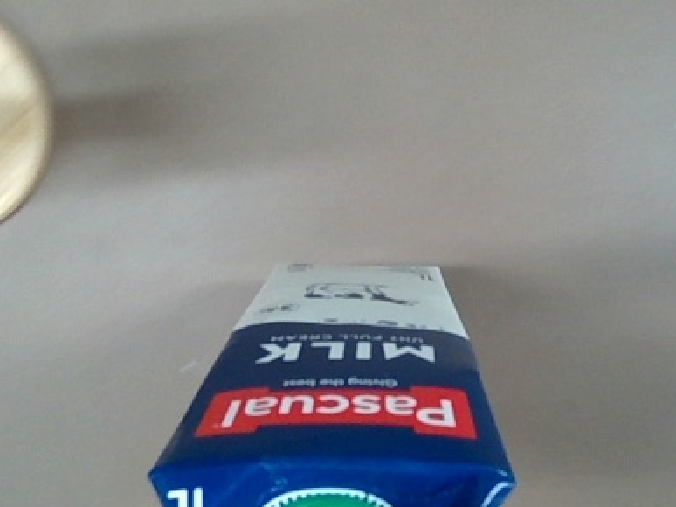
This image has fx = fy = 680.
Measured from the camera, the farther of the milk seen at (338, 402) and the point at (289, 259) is the point at (289, 259).
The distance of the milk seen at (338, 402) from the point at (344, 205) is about 24 centimeters.
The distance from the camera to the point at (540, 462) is 37 centimeters.
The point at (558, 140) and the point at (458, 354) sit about 23 centimeters from each other.
